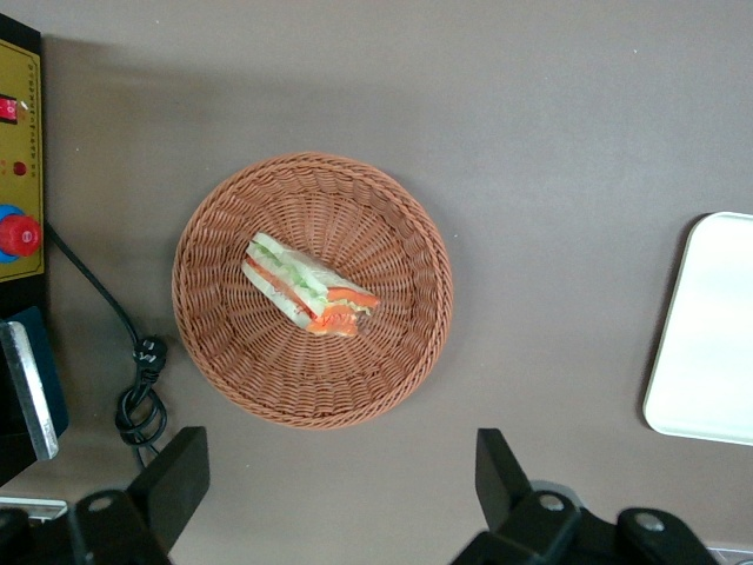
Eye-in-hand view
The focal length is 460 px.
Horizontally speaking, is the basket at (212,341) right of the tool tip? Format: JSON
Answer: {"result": false}
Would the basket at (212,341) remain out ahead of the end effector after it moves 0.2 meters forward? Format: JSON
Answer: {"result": true}
